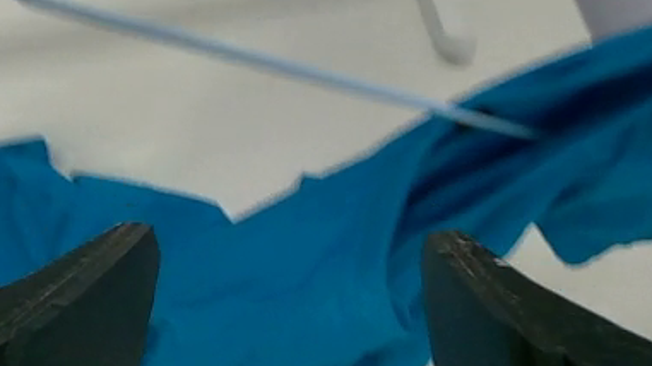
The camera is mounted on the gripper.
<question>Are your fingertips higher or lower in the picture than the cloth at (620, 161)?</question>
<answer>lower</answer>
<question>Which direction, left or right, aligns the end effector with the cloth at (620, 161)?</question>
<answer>right</answer>
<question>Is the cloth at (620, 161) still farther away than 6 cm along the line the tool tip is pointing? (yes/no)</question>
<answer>yes</answer>
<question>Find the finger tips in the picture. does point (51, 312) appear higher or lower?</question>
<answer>lower</answer>
